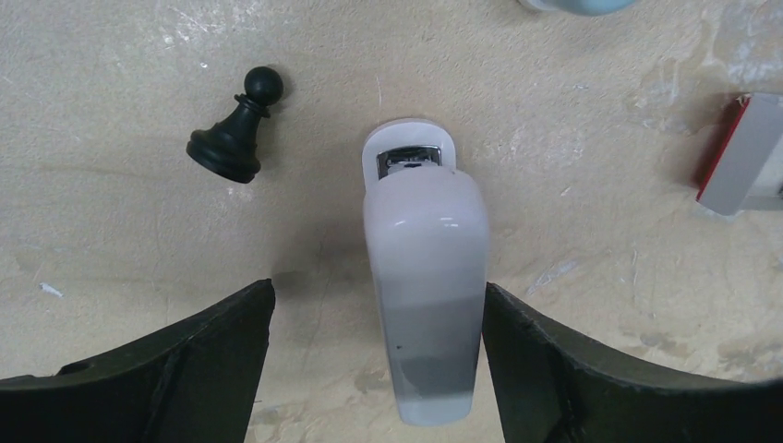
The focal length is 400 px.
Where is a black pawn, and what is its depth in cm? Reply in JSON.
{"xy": [221, 147], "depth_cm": 11.0}
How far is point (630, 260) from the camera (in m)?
0.160
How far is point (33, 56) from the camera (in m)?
0.112
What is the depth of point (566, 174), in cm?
14.0
